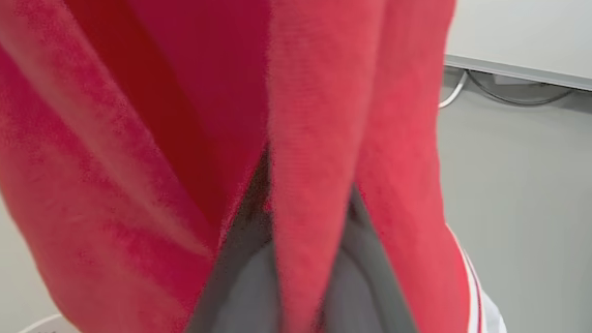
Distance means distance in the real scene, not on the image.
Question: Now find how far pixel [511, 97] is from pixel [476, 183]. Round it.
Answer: About 0.18 m, straight-line.

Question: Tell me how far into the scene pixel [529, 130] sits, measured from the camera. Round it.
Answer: Maybe 0.72 m.

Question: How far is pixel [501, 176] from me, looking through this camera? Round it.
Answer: About 0.68 m.

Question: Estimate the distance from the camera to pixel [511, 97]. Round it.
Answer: 0.76 m, roughly.

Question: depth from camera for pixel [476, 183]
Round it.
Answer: The camera is 0.68 m from pixel [476, 183].

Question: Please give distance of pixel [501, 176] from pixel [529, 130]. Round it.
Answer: Just about 0.10 m.

